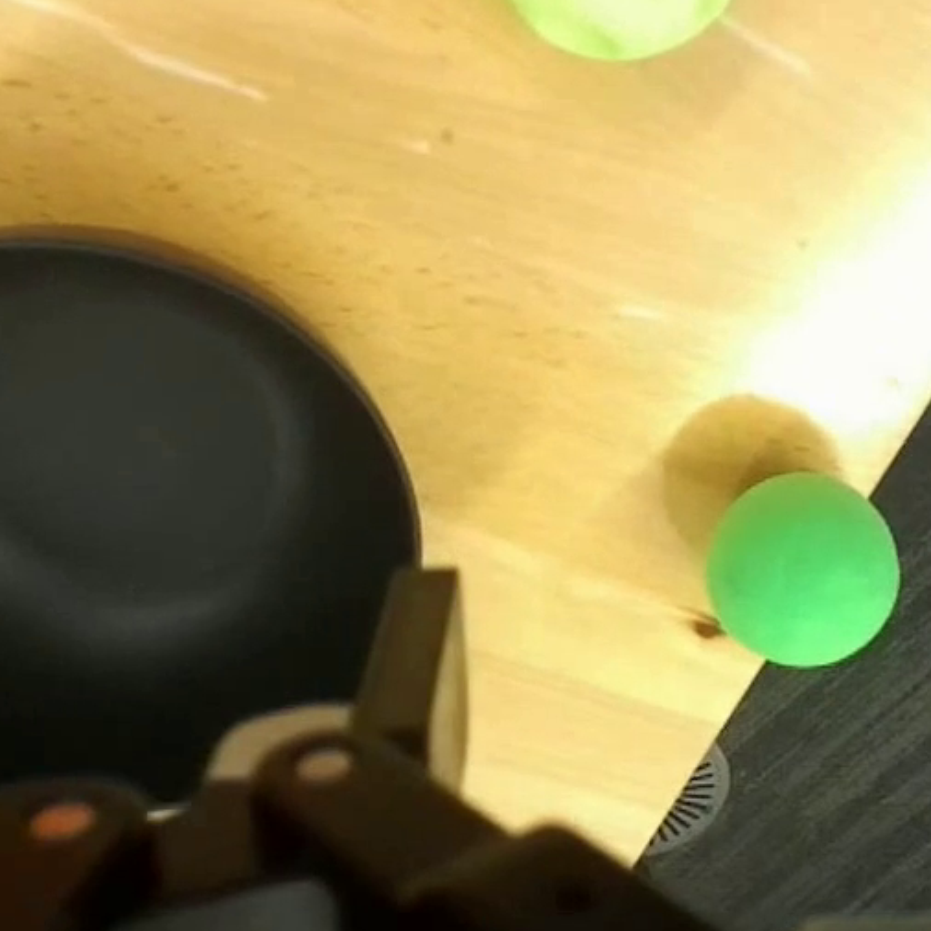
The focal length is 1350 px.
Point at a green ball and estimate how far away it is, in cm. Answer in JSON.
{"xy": [801, 562], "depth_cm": 41.4}
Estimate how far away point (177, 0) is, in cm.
34.7
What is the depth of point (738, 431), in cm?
42.6
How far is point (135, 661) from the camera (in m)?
0.434
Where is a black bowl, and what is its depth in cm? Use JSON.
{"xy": [56, 494], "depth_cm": 40.8}
